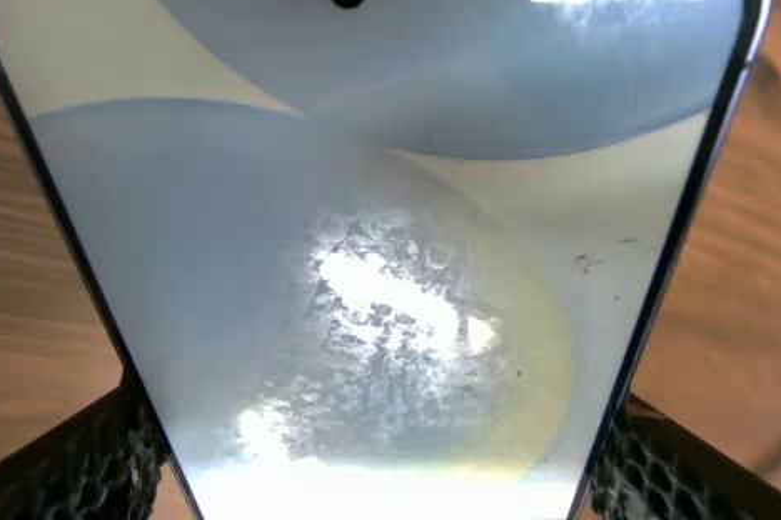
- sideways and up-down gripper shift to the phone (cm; count left and down as positive): (0.1, -5.5)
- lens-to-phone distance (cm): 6.1
